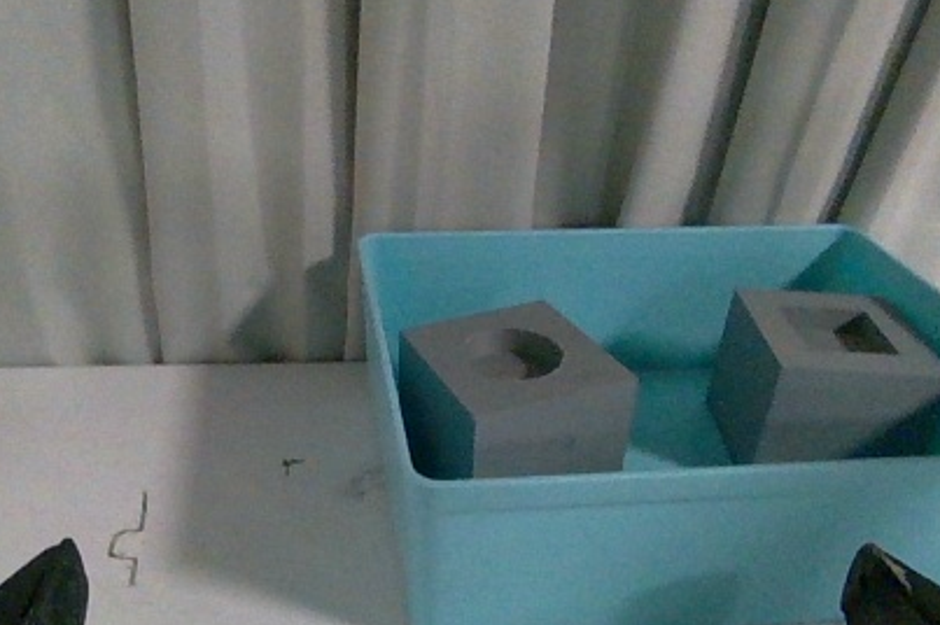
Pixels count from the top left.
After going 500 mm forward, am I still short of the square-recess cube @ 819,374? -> no
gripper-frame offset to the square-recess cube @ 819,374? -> right by 22.3 cm / down by 17.1 cm / forward by 32.3 cm
